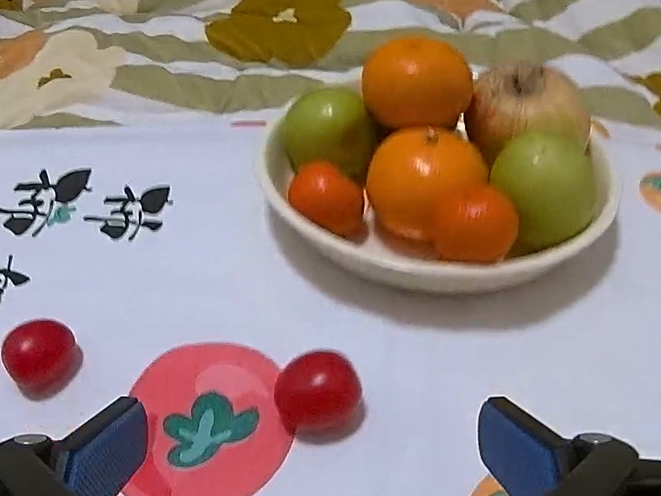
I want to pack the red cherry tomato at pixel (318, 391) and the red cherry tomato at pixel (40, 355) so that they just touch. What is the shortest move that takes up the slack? Roughly 9.6 centimetres.
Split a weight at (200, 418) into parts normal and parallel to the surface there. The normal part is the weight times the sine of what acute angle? Roughly 90°.
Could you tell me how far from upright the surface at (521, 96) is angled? Roughly 73°.
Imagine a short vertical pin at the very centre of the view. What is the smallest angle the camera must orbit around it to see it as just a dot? Roughly 48°.
